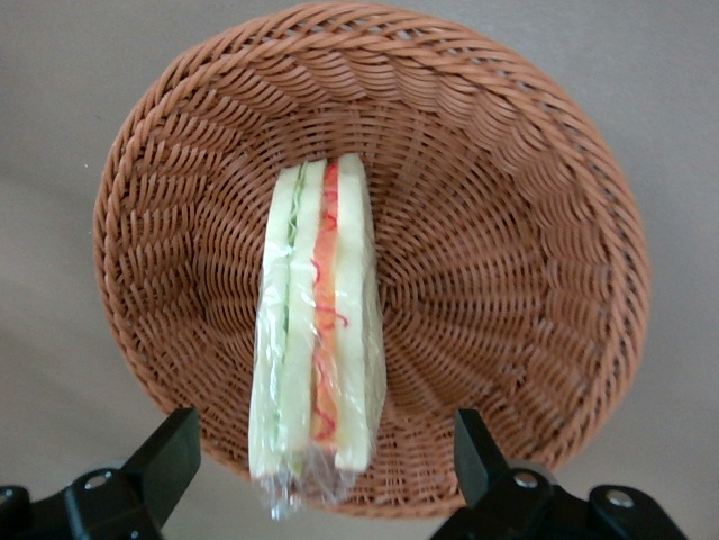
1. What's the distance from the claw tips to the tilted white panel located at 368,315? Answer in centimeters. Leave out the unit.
not in view
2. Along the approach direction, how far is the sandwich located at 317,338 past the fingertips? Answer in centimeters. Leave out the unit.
2
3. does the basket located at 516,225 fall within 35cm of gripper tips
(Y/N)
Y
